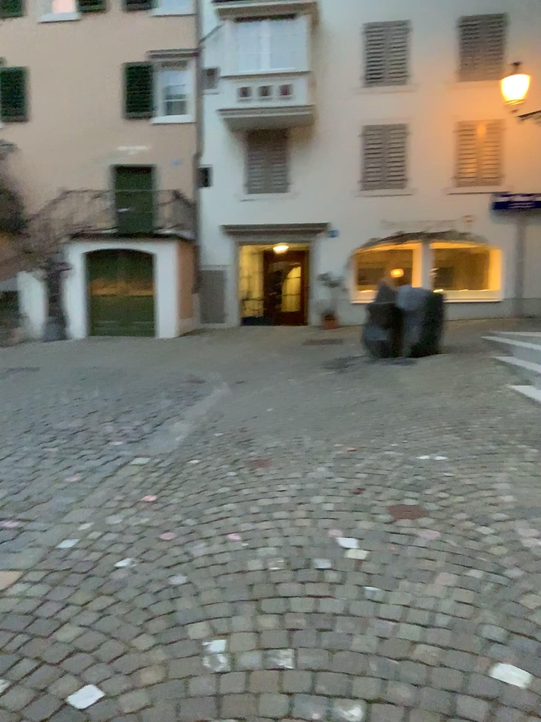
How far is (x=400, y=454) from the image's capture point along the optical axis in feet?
13.7

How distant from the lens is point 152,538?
293 cm

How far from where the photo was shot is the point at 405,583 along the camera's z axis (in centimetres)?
244

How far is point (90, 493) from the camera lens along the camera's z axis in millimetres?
3596

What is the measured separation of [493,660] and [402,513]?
1.20 m

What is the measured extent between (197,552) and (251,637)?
0.71 m

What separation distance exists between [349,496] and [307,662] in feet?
4.90

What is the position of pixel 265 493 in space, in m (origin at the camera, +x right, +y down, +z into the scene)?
(-0.03, 0.83, 3.52)

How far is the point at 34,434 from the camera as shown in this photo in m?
4.92

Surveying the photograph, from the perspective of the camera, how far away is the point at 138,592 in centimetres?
243

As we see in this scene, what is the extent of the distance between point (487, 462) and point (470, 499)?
680mm

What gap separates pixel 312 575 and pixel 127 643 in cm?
81

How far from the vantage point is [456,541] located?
2799 mm

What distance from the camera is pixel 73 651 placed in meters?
2.06

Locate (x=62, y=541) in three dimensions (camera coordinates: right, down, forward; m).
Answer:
(-1.02, 0.92, 2.93)

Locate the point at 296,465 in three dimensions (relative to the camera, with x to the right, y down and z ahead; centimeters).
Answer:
(18, 76, 403)

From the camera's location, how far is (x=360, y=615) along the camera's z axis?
223cm
